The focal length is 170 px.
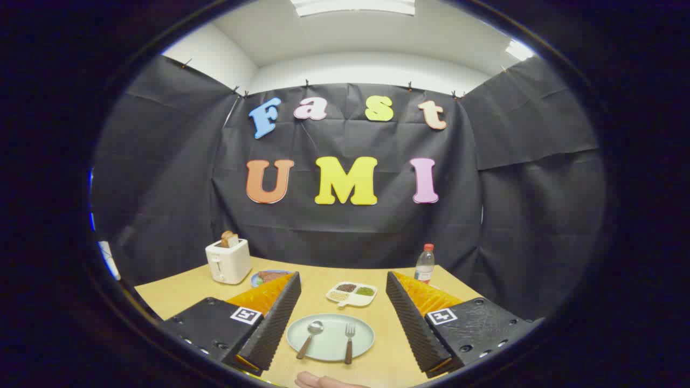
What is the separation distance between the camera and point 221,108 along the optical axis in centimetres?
81.5

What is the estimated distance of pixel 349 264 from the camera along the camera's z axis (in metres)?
0.931

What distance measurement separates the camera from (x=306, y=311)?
0.398 metres

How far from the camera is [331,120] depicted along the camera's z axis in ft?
3.311

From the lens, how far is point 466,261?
0.876 metres

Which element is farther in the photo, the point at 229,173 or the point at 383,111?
the point at 383,111

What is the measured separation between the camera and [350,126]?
1011mm

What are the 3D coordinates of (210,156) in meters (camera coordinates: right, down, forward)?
(-0.918, -0.316, 0.831)

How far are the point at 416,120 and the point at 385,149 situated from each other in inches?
14.20

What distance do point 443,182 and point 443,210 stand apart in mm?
204

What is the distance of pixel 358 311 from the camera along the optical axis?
1.378 feet

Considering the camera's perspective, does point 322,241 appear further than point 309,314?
Yes

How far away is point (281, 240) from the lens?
932 mm

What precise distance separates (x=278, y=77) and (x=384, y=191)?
1470 mm

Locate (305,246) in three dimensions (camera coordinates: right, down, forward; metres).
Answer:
(-0.254, 0.312, 0.937)

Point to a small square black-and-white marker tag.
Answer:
(245, 315)

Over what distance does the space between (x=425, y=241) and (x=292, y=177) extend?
35.63 inches
